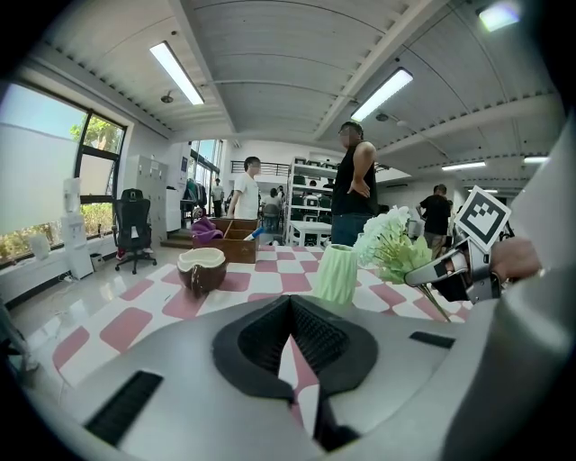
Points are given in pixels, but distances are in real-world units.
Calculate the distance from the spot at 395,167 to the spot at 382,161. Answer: ~1.9 ft
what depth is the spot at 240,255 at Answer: The depth is 1.2 ft.
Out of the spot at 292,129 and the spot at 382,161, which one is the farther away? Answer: The spot at 382,161 lies farther out.
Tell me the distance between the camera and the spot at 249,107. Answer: Approximately 6.6 ft.
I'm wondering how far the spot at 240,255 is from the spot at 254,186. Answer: 5.1 ft or so.
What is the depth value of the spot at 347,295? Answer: Around 0.5 ft.
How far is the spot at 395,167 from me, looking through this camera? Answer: 11.1 ft, roughly.
